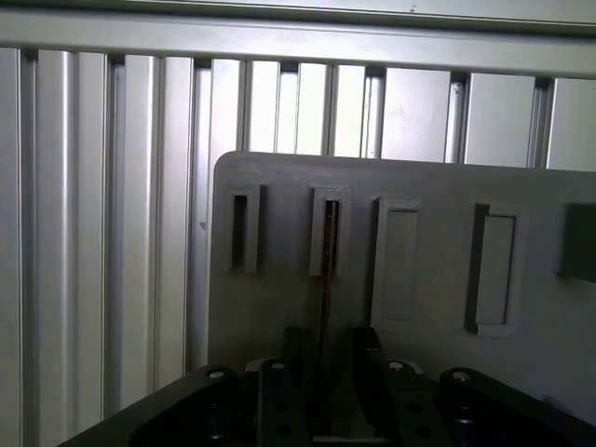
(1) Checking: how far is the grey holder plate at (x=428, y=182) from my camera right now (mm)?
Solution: About 163 mm from the camera.
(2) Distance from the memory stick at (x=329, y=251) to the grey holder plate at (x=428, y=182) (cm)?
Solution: Close to 5.5 cm.
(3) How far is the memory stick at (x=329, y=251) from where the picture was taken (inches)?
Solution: Roughly 6.1 in from the viewpoint.
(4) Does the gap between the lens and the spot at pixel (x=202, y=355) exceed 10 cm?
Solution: Yes.
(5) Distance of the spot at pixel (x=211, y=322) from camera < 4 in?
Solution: No.
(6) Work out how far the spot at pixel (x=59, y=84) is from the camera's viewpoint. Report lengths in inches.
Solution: I'd say 6.6 in.
